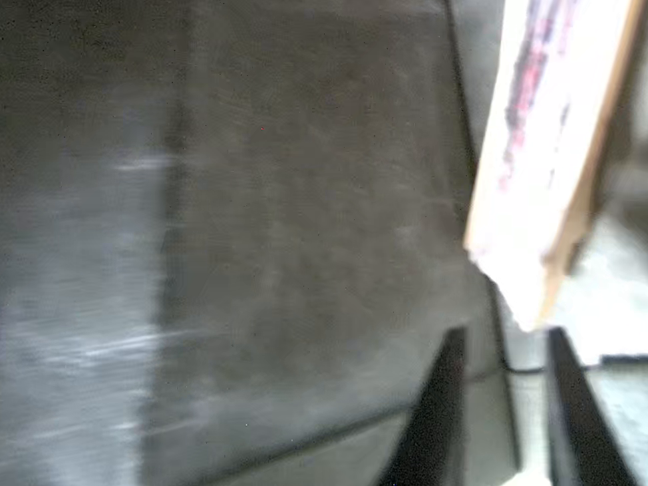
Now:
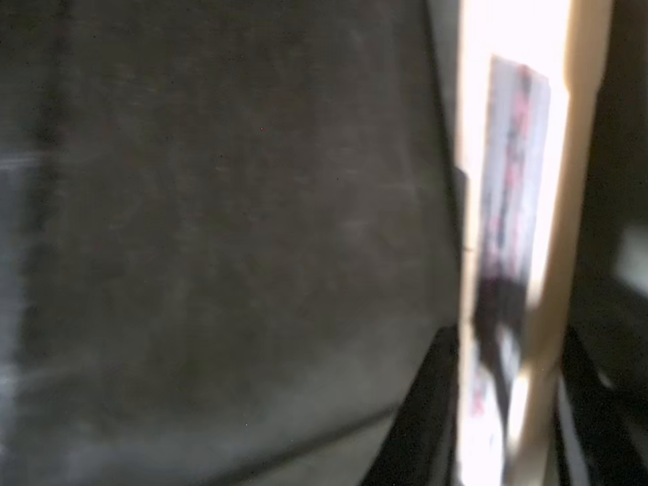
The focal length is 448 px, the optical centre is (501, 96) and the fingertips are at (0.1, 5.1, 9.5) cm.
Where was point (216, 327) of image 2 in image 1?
[300, 309]
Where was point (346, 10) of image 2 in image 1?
[392, 52]
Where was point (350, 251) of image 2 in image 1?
[402, 253]
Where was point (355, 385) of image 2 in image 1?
[410, 368]
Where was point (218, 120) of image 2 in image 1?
[295, 139]
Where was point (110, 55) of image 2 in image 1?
[216, 82]
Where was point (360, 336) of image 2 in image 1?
[413, 325]
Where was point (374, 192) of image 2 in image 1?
[420, 204]
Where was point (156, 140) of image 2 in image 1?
[250, 153]
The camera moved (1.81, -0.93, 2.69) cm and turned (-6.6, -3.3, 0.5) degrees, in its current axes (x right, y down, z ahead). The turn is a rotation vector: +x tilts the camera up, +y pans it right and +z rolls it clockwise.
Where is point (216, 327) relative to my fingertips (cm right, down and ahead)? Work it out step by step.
In image 1: (300, 309)
Lens distortion: small
Corrected for the turn = (300, 309) rotated by (6.6, 3.3, -0.5) degrees = (340, 246)
Parallax in x = 340 - 216 = 124 px
Pixels from centre = 340 - 501 = -161 px
Depth = (focal length * move right - pixels from centre * move ahead) / parallax = (448 * 1.81 - (-161) * 2.69) / 124 = (810.88 - (-433.09)) / 124 = 1243.97 / 124 = 10.0 cm
Right of the camera ≈ -6.4 cm
Down from the camera ≈ 4.8 cm
Offset = (right, down, depth) - fingertips = (-6.4, 4.8, 10.0) - (0.1, 5.1, 9.5) = (-6.5, -0.3, 0.5) cm
Between the fingers? no
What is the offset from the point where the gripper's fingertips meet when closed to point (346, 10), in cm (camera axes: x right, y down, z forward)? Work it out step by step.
In image 1: (392, 52)
Lens distortion: small
Corrected for the turn = (392, 52) rotated by (6.6, 3.3, -0.5) degrees = (417, 1)
Parallax in x = 417 - 346 = 71 px
Pixels from centre = 417 - 501 = -84 px
Depth = (focal length * move right - pixels from centre * move ahead) / parallax = (448 * 1.81 - (-84) * 2.69) / 71 = (810.88 - (-225.96)) / 71 = 1036.84 / 71 = 14.6 cm
Right of the camera ≈ -5.1 cm
Down from the camera ≈ -2.6 cm
Offset = (right, down, depth) - fingertips = (-5.1, -2.6, 14.6) - (0.1, 5.1, 9.5) = (-5.2, -7.7, 5.1) cm
Between the fingers? no
